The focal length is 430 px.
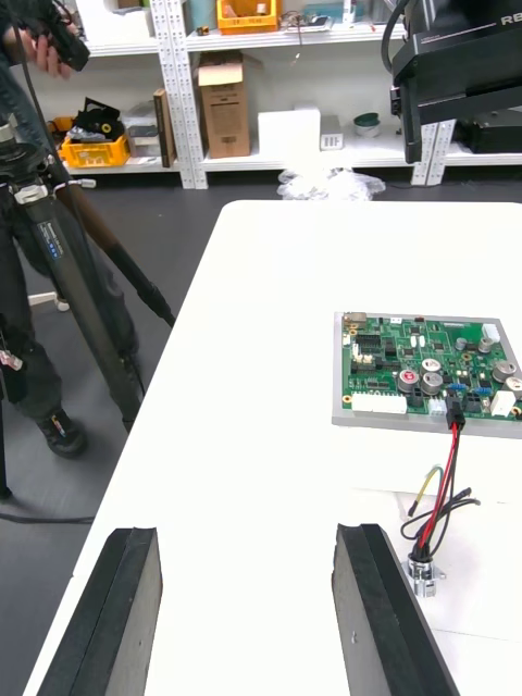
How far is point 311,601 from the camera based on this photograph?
0.435 m

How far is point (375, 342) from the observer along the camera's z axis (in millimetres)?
495

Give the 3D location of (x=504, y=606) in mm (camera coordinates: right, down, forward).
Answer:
(247, 261, 422)

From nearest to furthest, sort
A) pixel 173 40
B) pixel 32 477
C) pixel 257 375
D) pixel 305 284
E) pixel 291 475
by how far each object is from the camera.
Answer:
pixel 291 475 < pixel 257 375 < pixel 305 284 < pixel 32 477 < pixel 173 40

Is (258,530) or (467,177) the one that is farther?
(467,177)

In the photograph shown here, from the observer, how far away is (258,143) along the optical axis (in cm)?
268.0

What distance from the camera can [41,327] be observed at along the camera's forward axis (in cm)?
215.8

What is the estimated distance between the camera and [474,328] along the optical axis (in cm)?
50.1

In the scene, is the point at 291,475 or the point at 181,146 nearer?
the point at 291,475

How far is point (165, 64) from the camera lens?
222.7 cm

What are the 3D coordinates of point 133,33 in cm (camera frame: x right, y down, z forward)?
(-64.2, -162.4, 218.3)

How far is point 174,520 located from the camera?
506mm

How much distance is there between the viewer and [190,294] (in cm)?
83.1

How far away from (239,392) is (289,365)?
0.305 ft

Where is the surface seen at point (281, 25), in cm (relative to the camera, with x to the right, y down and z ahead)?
(12.1, -164.0, 215.2)

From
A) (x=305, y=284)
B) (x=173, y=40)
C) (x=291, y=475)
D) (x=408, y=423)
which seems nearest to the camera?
(x=408, y=423)

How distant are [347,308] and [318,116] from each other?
2.065m

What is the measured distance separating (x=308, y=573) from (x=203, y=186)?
2.623 meters

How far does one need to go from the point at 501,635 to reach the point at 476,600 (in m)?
0.032

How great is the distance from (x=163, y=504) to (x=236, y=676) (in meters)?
0.197

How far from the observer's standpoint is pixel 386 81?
2470 mm

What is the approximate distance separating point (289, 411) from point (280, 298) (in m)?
0.267
